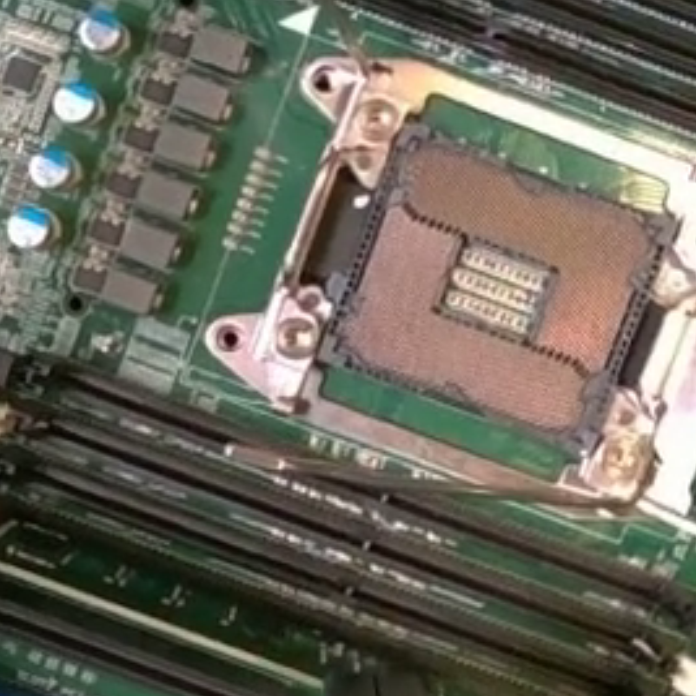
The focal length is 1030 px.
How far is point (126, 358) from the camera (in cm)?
21.2
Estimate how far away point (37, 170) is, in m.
0.203
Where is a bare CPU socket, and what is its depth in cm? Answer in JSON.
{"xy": [509, 277], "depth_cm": 21.0}
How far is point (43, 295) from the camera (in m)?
0.212
